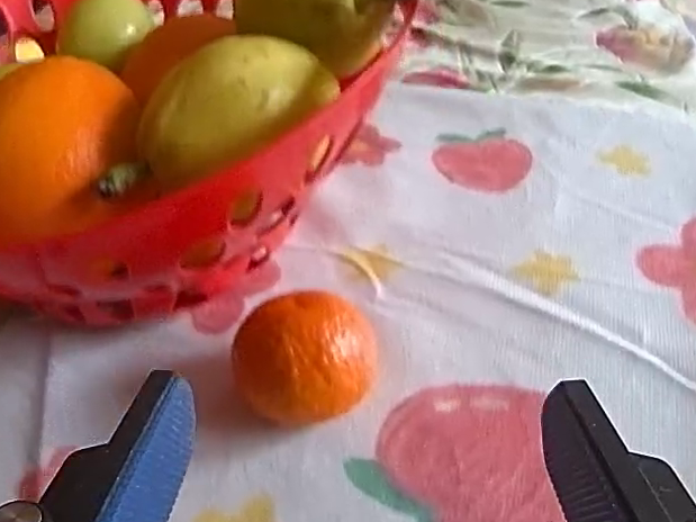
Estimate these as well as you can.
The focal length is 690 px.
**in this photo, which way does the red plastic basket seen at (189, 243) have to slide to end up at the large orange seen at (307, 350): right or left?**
right

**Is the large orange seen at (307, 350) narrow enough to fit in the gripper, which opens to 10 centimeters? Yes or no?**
yes

